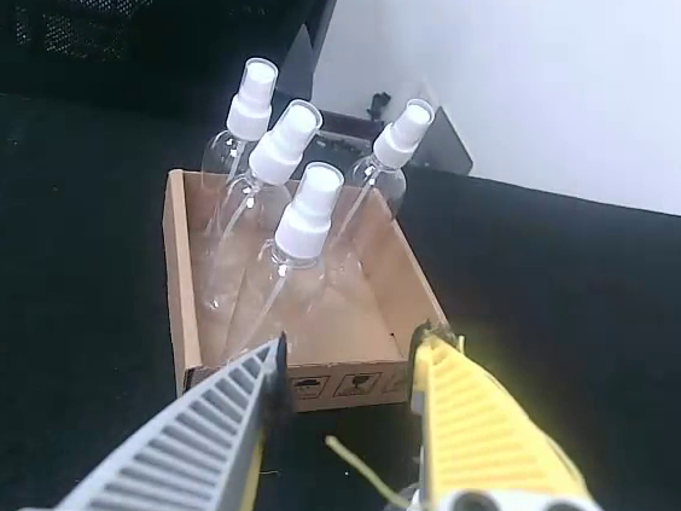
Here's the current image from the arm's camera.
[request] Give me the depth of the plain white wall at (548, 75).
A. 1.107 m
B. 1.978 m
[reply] A
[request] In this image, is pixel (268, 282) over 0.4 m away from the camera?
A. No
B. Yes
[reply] A
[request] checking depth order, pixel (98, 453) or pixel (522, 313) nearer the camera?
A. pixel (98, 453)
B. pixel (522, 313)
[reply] A
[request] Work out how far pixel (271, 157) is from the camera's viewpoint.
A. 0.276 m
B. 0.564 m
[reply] A
